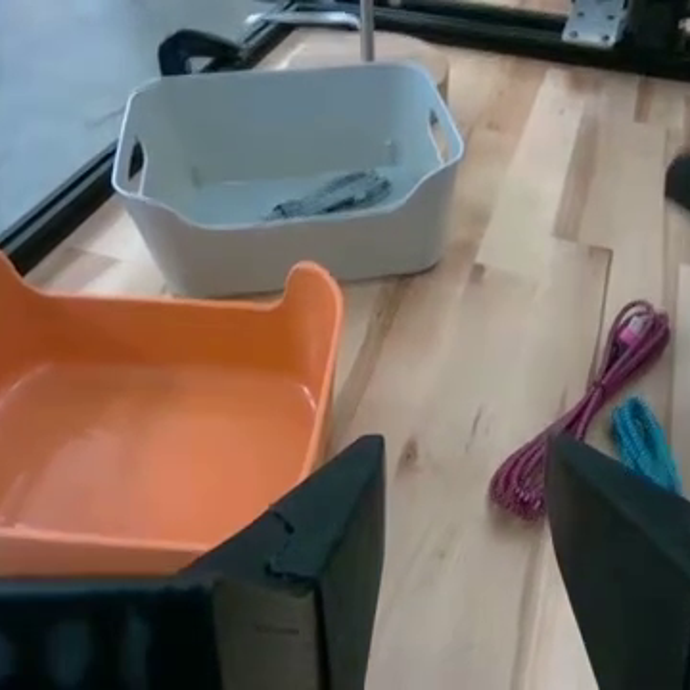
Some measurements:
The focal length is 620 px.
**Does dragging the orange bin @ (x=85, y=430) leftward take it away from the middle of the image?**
Yes.

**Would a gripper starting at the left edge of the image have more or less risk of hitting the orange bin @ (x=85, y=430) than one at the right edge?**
More.

